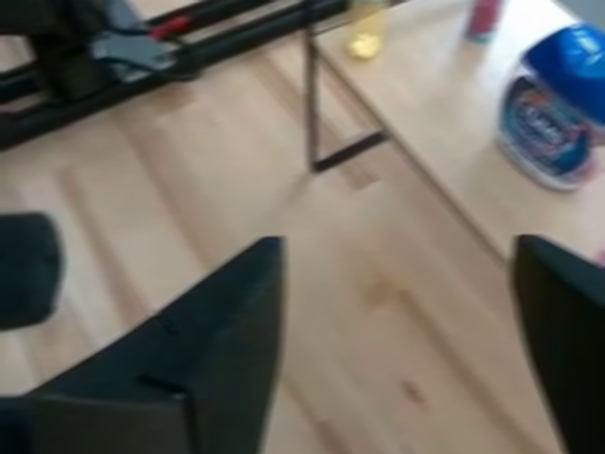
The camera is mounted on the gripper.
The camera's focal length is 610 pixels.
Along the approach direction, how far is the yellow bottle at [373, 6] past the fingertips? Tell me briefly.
Close to 30.9 cm.
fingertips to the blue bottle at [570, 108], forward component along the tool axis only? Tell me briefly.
Something like 21.9 cm.
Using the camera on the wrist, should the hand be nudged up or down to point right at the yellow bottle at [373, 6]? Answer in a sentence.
Move up in the image.
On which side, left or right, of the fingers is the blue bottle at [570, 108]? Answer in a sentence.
The answer is right.
